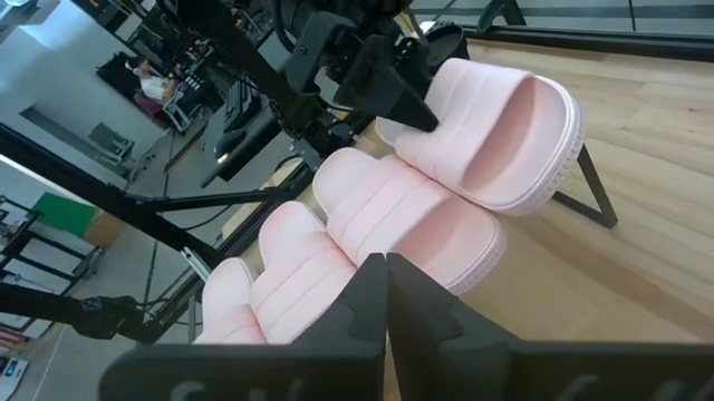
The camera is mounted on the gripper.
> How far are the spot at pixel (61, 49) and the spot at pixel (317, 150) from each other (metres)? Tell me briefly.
Estimated: 5.86 metres.
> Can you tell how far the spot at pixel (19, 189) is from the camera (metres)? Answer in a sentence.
I'd say 4.54 metres.
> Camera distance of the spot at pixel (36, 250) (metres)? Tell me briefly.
Close to 4.43 metres.
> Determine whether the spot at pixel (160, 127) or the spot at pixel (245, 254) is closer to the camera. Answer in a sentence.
The spot at pixel (245, 254) is nearer.
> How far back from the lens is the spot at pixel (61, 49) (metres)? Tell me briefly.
Roughly 4.79 metres from the viewpoint.
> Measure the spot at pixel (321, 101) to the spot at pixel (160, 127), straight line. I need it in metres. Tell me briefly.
Roughly 5.68 metres.
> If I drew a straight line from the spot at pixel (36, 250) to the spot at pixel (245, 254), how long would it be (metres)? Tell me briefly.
Estimated: 5.20 metres.
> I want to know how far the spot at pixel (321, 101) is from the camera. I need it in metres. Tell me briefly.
Approximately 0.80 metres.
